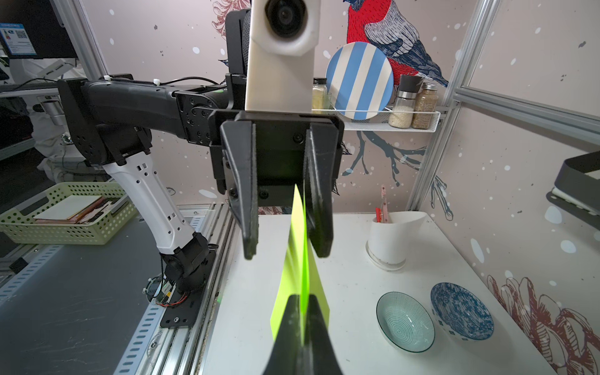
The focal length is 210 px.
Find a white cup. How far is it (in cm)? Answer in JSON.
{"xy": [390, 236], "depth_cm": 53.8}
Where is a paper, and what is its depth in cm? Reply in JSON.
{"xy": [301, 282], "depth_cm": 8.7}
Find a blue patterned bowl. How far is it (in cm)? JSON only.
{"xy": [463, 317], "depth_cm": 48.8}
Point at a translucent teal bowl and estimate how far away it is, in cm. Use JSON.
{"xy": [403, 317], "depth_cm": 46.9}
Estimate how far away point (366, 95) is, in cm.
61.5
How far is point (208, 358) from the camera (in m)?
0.418
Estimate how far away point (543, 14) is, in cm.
45.4
